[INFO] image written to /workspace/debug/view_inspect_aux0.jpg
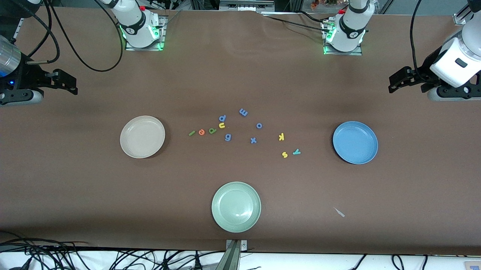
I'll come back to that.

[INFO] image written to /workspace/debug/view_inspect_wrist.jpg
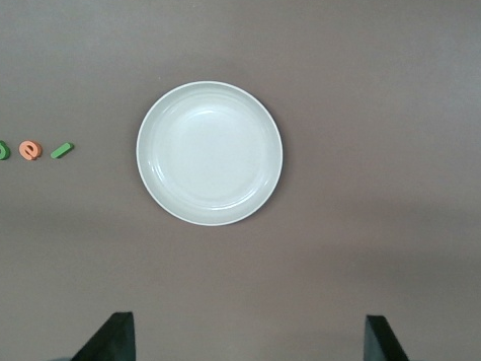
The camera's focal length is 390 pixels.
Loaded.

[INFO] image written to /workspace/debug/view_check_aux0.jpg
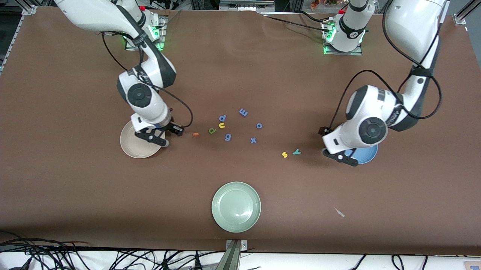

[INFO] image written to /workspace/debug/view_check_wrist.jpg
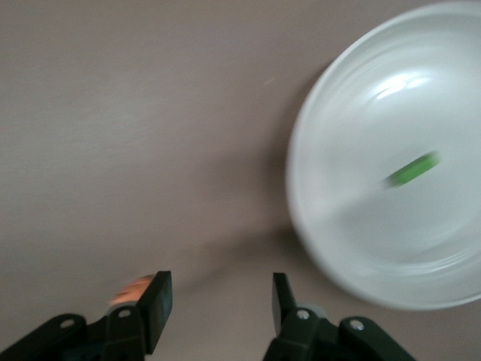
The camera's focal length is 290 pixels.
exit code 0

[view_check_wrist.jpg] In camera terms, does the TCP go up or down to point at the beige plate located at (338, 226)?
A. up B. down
A. up
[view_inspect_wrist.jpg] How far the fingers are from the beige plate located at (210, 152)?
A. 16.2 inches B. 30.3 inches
A. 16.2 inches
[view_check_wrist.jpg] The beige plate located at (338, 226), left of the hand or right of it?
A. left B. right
B. right
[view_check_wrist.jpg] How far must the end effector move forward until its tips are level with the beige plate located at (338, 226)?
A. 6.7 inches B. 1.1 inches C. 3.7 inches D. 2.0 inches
D. 2.0 inches
